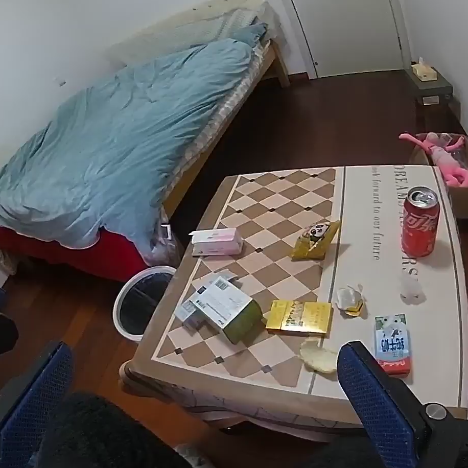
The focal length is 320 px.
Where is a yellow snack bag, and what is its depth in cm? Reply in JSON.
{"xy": [314, 241], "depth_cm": 52.8}
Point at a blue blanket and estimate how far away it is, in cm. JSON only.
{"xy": [101, 165], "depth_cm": 103.6}
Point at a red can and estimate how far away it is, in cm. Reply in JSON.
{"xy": [422, 209], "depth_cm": 39.5}
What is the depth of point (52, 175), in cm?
126.4
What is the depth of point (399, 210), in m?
0.548
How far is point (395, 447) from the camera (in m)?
0.070
